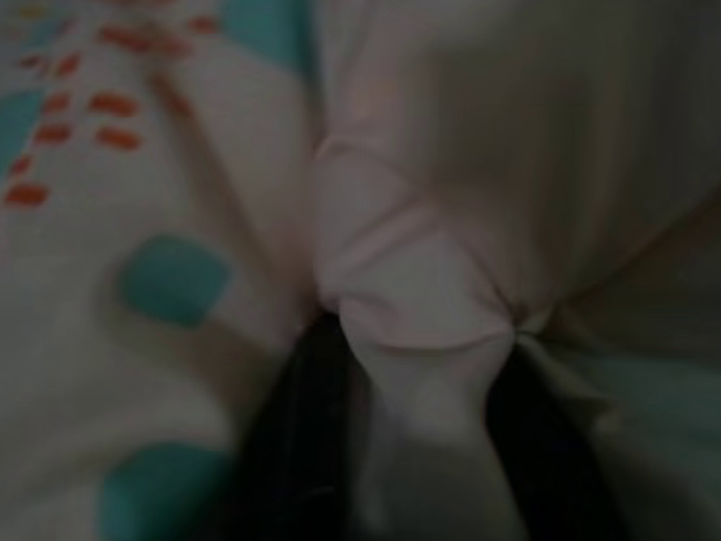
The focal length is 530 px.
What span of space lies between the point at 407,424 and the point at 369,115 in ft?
0.143

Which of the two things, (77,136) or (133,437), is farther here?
(77,136)

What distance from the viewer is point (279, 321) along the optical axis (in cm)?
8.4

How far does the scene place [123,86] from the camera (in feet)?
0.294

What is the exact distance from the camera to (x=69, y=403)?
7.1 centimetres

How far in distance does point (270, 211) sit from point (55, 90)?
0.049 metres

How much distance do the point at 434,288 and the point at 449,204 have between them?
0.50 inches

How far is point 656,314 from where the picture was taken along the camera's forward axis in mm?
89

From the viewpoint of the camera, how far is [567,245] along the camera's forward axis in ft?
0.277

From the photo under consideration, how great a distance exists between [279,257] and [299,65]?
31mm

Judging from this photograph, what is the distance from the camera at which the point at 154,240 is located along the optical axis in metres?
0.082

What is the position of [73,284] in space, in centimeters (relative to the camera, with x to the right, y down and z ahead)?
(-4.3, 0.2, 7.8)

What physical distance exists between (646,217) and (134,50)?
92 mm

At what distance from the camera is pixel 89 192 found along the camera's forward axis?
84 millimetres

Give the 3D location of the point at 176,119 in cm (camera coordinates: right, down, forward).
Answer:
(-3.0, -2.5, 8.7)

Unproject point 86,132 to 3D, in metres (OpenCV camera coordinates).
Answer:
(-0.046, -0.024, 0.089)

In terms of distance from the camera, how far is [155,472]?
2.62 inches

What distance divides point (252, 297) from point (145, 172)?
2.6 centimetres

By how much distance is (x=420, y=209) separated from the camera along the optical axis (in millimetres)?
78
